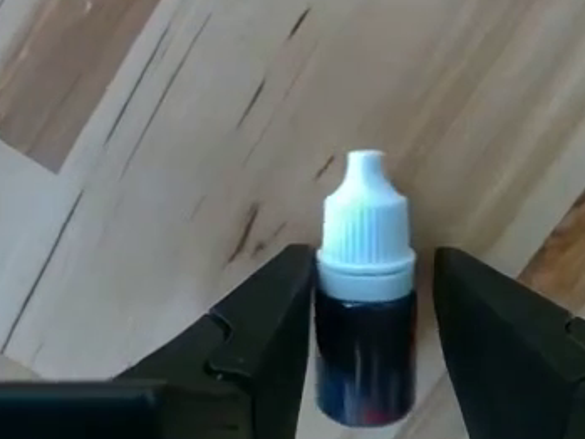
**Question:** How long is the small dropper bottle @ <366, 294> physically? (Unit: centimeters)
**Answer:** Measured end to end, the small dropper bottle @ <366, 294> is approximately 4.7 cm.

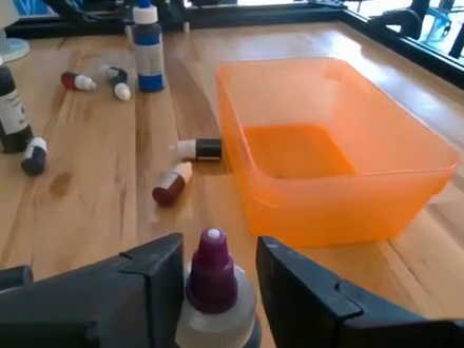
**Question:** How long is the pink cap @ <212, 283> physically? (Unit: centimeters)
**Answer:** Measured end to end, the pink cap @ <212, 283> is approximately 2.3 cm.

